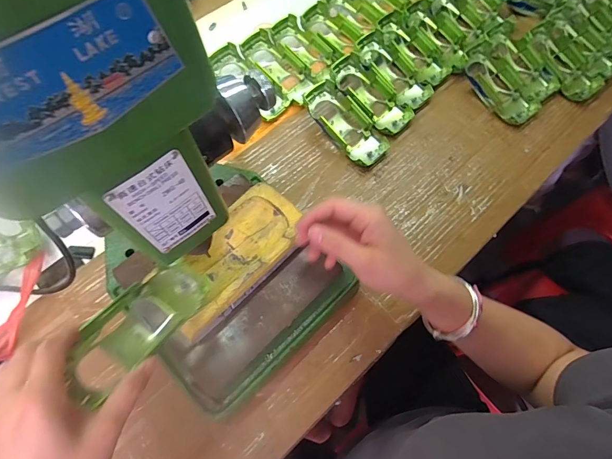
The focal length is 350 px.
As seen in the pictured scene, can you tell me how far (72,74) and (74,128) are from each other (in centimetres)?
1.8

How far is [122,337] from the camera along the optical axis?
0.305m

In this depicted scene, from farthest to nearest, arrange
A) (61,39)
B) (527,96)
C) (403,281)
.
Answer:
(527,96) > (403,281) > (61,39)

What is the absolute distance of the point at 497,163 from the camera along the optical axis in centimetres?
47.8

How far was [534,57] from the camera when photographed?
20.62 inches

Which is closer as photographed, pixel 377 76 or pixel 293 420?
pixel 293 420

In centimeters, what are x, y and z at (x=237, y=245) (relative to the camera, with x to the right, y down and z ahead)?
(-7.3, 1.8, 38.0)

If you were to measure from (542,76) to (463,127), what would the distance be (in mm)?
154

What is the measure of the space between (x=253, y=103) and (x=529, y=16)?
601mm

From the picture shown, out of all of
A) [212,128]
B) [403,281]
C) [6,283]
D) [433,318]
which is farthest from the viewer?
[6,283]

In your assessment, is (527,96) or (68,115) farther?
(527,96)

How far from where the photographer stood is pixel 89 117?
11.9 centimetres

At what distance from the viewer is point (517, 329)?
34.4 cm

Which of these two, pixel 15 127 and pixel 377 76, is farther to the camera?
pixel 377 76

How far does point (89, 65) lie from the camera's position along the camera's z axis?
0.361ft

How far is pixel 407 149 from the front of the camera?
1.612ft

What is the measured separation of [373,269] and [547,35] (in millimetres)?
516

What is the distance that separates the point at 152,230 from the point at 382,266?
7.01 inches

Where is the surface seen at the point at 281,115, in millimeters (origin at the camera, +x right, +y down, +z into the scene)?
(-36, -168, 528)

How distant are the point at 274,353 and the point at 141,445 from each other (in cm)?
16.3

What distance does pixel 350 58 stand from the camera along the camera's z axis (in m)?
0.521

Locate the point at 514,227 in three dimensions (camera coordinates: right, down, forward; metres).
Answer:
(0.664, -0.004, 1.112)

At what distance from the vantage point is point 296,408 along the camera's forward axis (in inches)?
14.31
